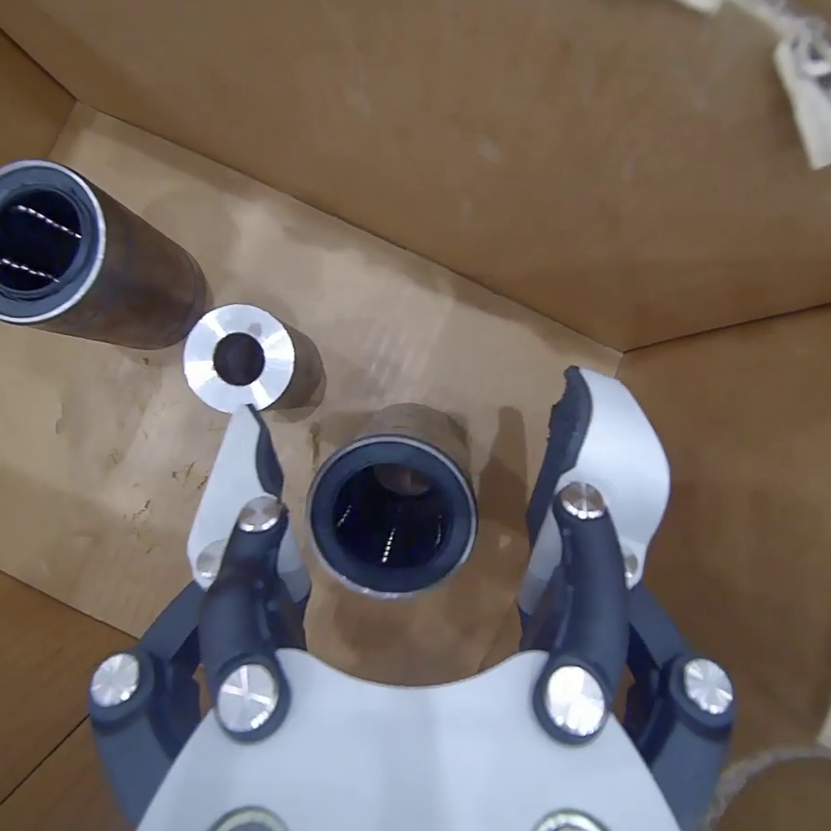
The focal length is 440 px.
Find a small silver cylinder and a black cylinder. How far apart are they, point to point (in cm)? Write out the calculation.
Small silver cylinder: at (242, 356), depth ~ 15.4 cm
Black cylinder: at (48, 252), depth ~ 14.5 cm
Gap in the image plane ~ 7.6 cm
Depth gap = 15.4 - 14.5 = 0.9 cm
Straight-line distance = sqrt(gap in the image plane**2 + depth gap**2) = sqrt(7.6**2 + 0.9**2) = 7.7 cm
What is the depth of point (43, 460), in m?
0.190
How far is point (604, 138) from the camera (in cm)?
8.4
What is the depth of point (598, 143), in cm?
8.6
